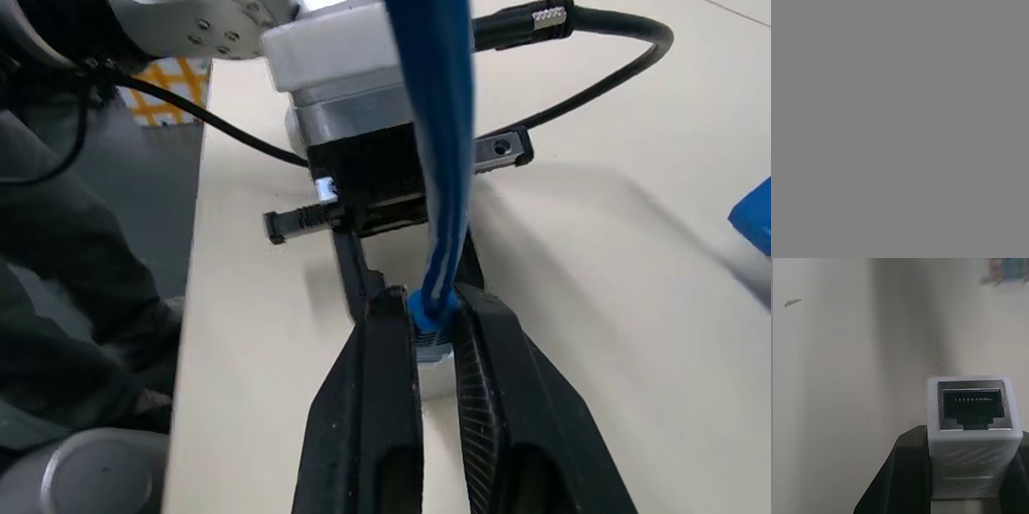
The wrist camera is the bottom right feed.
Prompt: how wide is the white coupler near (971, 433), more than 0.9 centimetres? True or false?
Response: True

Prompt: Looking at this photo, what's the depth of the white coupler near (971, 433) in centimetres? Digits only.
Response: 7.2

